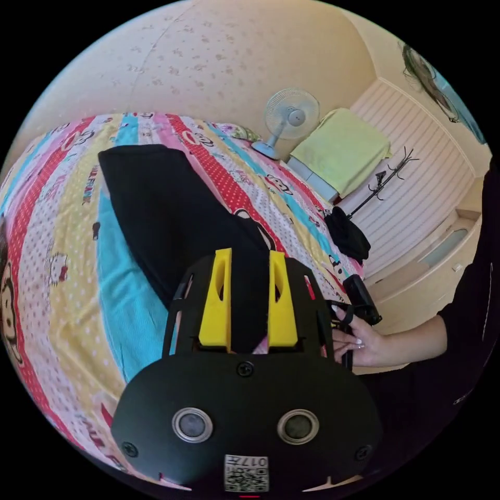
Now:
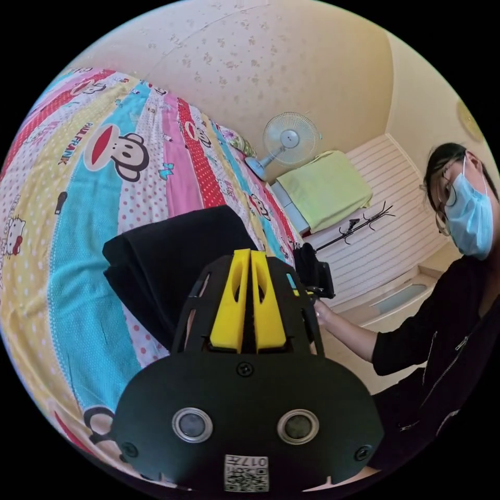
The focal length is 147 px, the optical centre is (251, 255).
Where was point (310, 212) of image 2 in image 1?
[334, 177]
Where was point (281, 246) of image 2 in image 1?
[310, 216]
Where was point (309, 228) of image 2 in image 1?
[337, 194]
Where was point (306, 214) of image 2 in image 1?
[331, 180]
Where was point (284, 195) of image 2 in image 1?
[302, 168]
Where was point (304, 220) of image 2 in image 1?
[331, 187]
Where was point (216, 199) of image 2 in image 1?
[232, 188]
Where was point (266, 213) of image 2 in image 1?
[287, 189]
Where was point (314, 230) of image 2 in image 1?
[344, 194]
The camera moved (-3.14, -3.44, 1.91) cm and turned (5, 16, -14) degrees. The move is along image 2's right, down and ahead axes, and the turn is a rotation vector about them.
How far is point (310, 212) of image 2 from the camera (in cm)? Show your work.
In image 1: (334, 177)
Lens distortion: too large to triangulate
Depth: about 196.1 cm
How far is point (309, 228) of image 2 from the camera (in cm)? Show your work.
In image 1: (337, 194)
Lens distortion: too large to triangulate
Depth: about 205.4 cm
